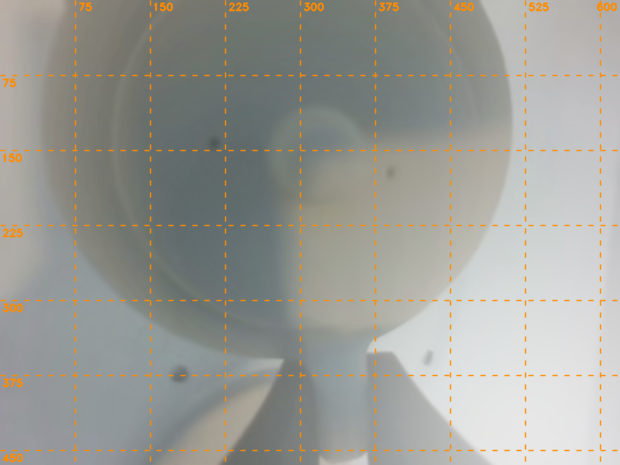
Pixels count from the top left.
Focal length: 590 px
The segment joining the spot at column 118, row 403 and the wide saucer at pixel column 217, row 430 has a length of 0.04m.
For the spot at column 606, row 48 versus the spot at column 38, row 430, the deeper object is the spot at column 606, row 48.
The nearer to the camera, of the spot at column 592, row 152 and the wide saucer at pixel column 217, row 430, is the wide saucer at pixel column 217, row 430.
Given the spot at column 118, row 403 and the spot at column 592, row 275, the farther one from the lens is the spot at column 592, row 275.
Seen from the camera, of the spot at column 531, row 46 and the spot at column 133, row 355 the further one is the spot at column 531, row 46.
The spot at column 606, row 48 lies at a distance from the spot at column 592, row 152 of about 0.06m.
